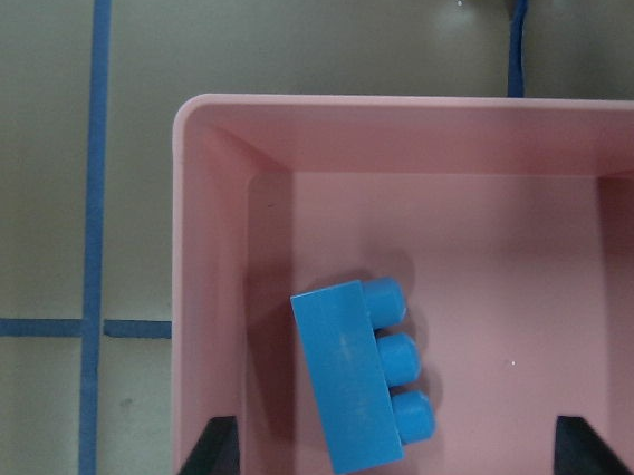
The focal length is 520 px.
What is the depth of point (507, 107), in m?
0.203
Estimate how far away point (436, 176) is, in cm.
30.3
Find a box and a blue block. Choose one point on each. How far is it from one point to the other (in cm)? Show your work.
Box: pixel (541, 230), depth ≈ 30.5 cm
Blue block: pixel (368, 423), depth ≈ 27.3 cm
Difference in the image plane ≈ 14.3 cm
Depth difference = 30.5 − 27.3 = 3.2 cm
Straight-line distance = √(difference in the image plane² + depth difference²) = √(14.3² + 3.2²) = 14.7 cm
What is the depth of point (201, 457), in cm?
11.9
